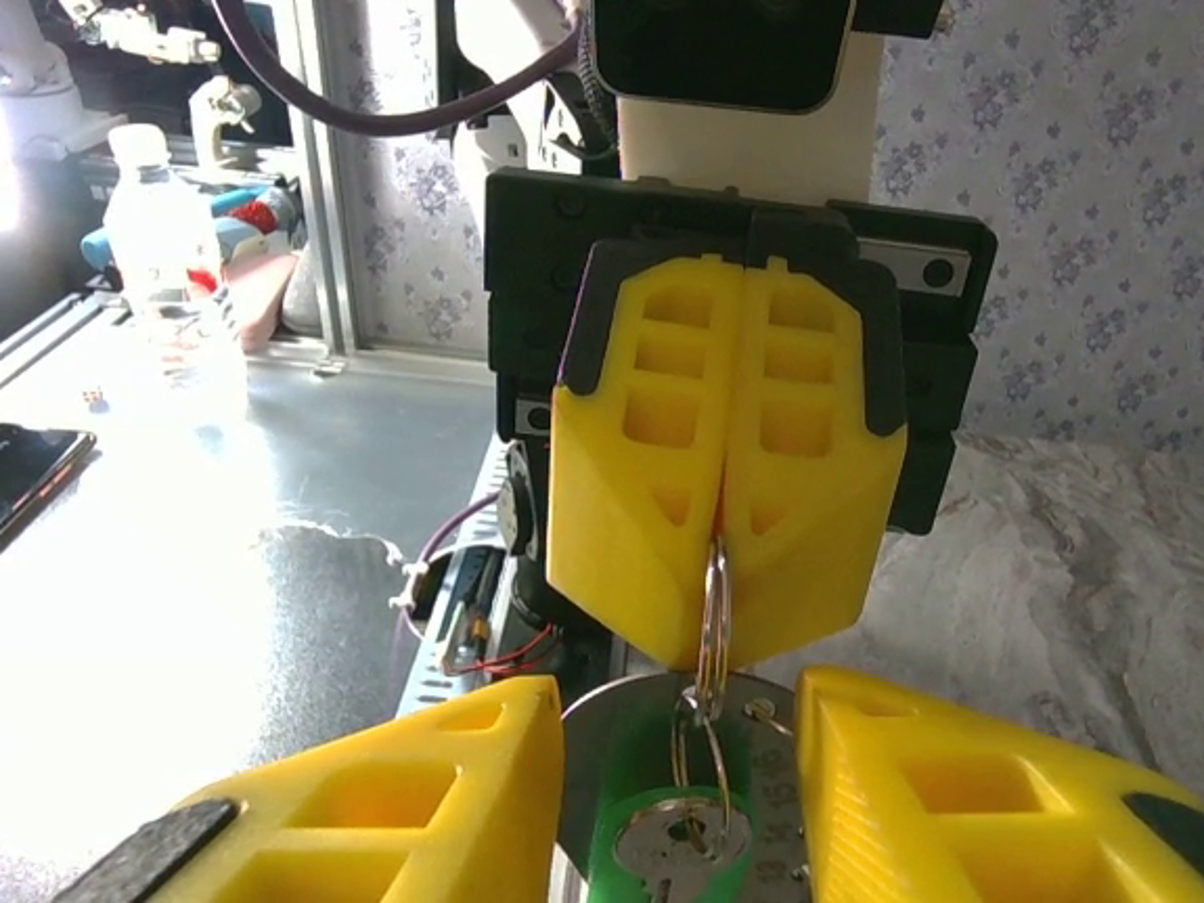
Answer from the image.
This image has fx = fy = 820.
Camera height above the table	0.430 m.
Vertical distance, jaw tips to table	0.349 m.
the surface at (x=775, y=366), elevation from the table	0.367 m.
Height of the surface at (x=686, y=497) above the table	0.361 m.
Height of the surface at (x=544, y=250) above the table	0.362 m.
